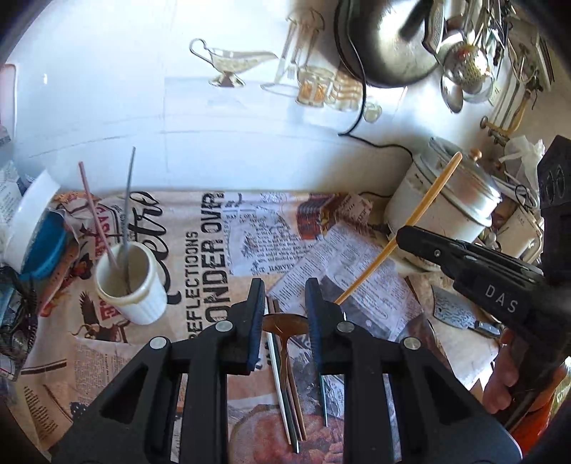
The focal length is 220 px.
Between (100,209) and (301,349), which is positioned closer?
(301,349)

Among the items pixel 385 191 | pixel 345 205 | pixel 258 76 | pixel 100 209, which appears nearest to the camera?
pixel 258 76

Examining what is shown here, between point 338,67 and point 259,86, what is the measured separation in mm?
139

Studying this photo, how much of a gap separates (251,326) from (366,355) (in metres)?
0.045

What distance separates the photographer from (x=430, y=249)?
121mm

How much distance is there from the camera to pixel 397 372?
0.198 feet

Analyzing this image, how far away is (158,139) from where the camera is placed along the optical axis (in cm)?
30.2

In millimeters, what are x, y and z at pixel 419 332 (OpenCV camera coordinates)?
(260, 201, 337)

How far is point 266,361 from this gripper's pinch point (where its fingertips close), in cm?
20.5

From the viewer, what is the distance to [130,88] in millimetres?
217

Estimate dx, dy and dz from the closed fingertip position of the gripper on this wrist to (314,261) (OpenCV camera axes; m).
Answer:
(0.054, 0.026, 0.284)

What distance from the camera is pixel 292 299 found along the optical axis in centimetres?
34.9

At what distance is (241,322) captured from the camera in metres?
0.082

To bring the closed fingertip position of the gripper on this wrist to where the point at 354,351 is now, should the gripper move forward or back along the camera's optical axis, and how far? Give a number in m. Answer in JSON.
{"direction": "back", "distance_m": 0.067}

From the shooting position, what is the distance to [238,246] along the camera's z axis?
396mm

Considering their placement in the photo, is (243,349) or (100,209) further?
(100,209)

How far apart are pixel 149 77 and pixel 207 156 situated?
180 millimetres

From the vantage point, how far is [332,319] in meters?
0.085

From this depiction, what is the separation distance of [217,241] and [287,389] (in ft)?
0.913

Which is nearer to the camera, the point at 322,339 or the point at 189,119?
the point at 322,339

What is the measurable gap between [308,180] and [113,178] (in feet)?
1.342

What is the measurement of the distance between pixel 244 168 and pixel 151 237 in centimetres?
22.1

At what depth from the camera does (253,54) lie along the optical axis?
24.7cm

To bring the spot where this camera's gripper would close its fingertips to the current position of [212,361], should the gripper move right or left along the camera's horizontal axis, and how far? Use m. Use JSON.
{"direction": "left", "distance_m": 0.024}

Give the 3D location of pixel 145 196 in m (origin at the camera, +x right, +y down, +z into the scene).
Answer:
(-0.254, -0.060, 0.333)

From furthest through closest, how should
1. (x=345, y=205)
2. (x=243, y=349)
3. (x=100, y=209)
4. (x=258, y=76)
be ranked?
(x=345, y=205) > (x=100, y=209) > (x=258, y=76) > (x=243, y=349)

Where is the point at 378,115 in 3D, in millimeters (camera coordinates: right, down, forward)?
(191, -236, 380)
